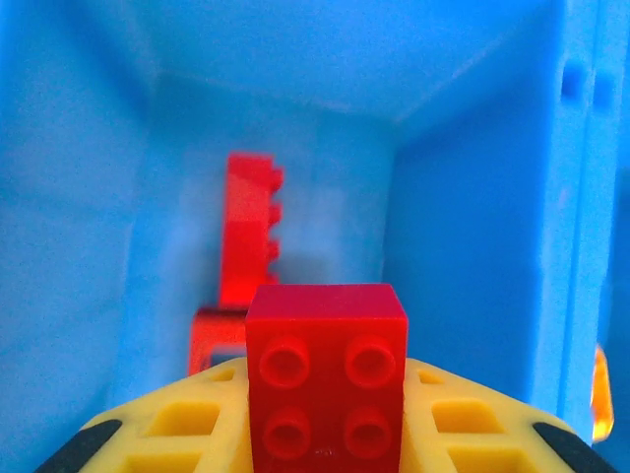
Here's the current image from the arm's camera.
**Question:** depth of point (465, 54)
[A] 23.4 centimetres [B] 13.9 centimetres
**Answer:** B

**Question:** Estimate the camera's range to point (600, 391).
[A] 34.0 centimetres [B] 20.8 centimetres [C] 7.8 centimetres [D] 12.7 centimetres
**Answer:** B

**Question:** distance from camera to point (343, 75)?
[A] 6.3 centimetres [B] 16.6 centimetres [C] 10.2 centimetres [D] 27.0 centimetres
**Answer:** B

